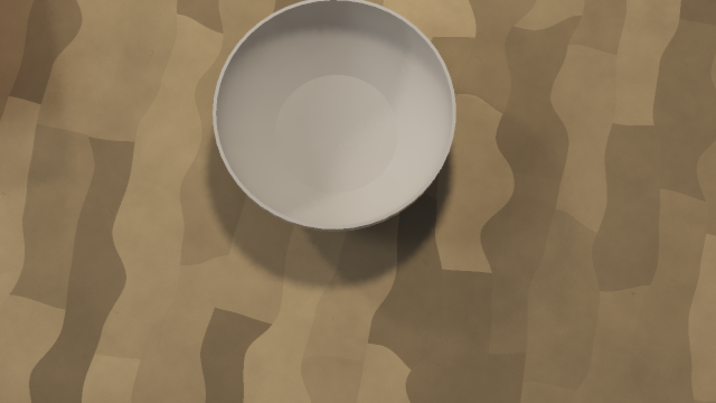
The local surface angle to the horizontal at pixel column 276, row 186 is 39°.
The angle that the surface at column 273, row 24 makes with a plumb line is 8°.
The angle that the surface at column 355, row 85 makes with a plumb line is 90°.
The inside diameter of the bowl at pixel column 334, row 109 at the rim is 17 centimetres.
